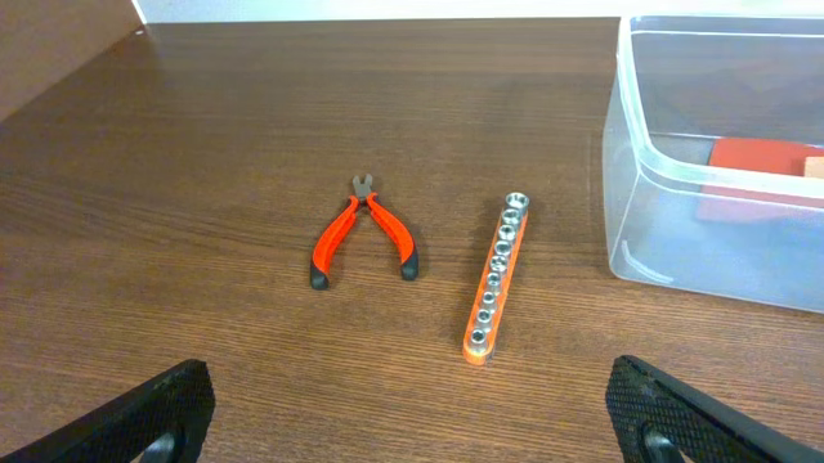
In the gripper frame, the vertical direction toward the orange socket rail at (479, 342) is down.
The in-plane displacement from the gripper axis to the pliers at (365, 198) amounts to 3.7 cm to the left and 4.5 cm down.
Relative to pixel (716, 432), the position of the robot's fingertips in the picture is higher.
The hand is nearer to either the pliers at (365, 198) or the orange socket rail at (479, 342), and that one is the orange socket rail.
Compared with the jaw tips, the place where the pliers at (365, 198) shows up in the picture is higher.
